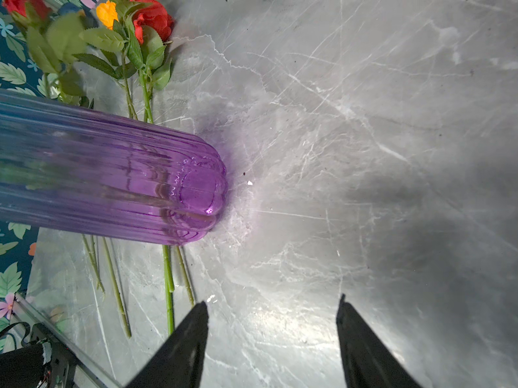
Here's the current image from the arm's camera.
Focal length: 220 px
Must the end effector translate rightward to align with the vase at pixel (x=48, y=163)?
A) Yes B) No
B)
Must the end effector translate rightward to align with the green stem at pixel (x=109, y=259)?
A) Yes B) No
B)
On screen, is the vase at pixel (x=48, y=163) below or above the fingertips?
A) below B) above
B)
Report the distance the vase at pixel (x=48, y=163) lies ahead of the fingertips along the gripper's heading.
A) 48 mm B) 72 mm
B)
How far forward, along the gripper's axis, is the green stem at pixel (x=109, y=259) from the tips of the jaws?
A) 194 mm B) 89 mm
A)
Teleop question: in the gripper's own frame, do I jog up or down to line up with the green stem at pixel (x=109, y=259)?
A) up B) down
B)
